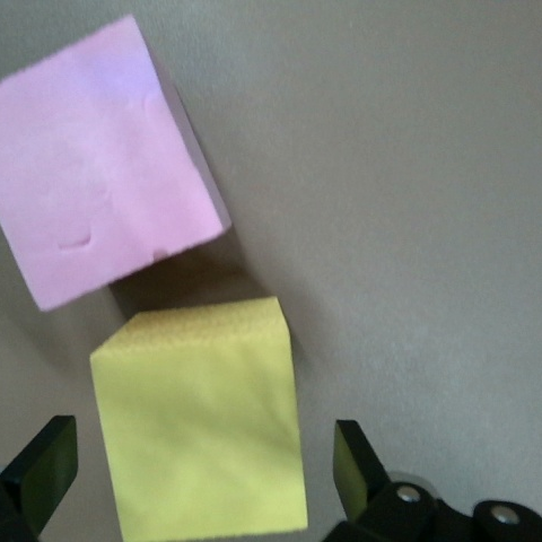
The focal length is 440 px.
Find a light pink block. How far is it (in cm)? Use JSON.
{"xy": [80, 146], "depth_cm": 12.2}
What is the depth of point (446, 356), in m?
0.182
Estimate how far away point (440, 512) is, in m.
0.102
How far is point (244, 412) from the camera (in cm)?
12.5
